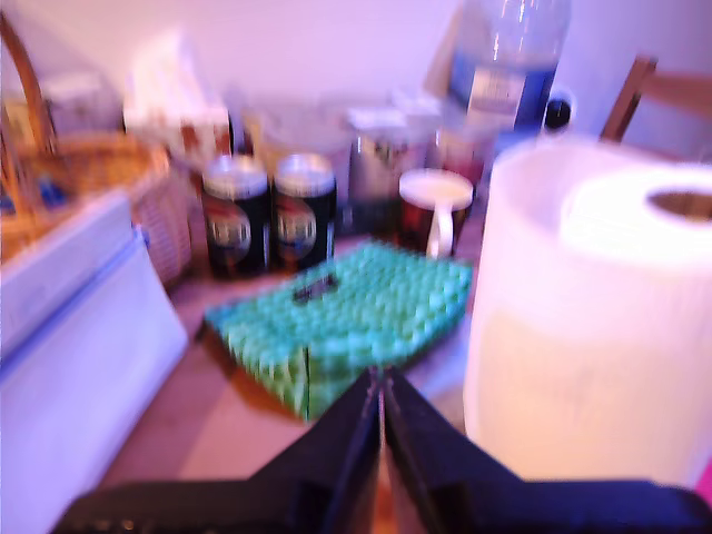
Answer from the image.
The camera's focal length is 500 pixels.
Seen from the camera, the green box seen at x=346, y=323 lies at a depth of 44 cm.
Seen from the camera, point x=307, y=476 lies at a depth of 8 cm.
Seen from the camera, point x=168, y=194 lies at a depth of 45 cm.
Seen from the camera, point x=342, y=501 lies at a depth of 8 cm.
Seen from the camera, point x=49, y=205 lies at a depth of 49 cm.
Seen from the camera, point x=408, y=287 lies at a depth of 45 cm.
